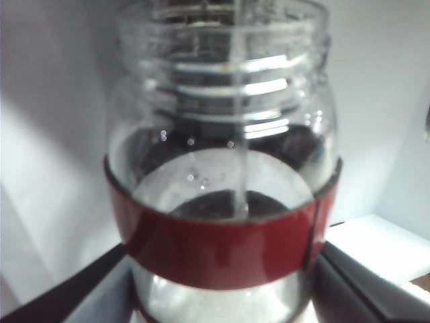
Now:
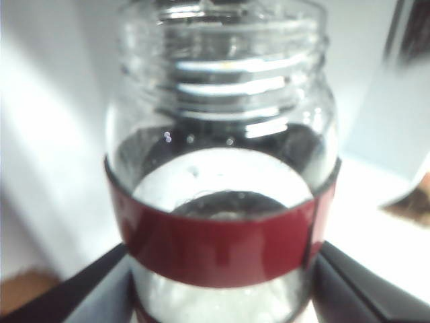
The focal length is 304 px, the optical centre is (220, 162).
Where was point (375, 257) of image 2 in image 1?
out of view
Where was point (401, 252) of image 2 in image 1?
out of view
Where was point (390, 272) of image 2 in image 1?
out of view
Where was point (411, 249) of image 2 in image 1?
out of view
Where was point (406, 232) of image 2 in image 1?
out of view
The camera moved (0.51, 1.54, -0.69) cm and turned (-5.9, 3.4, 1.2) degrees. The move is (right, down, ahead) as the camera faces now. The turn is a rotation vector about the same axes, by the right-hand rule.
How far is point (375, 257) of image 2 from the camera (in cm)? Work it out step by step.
In image 1: out of view, so can't triangulate
Depth ≈ 22.7 cm
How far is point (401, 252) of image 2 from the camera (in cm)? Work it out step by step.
In image 1: out of view, so can't triangulate
Depth ≈ 23.0 cm
